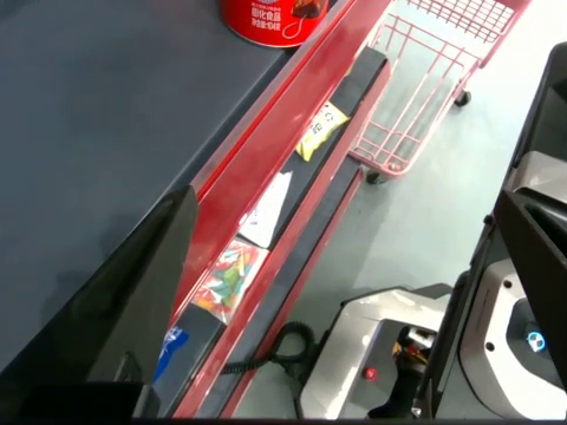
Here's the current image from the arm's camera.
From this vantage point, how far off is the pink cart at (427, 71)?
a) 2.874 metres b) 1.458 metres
b
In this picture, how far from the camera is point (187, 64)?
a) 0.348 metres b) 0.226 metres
b
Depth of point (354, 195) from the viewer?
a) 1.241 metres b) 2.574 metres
a
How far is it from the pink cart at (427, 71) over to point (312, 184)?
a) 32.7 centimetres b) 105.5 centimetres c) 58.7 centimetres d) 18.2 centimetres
b
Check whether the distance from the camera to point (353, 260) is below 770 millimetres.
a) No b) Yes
a
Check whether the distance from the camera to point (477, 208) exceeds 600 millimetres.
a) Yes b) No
a
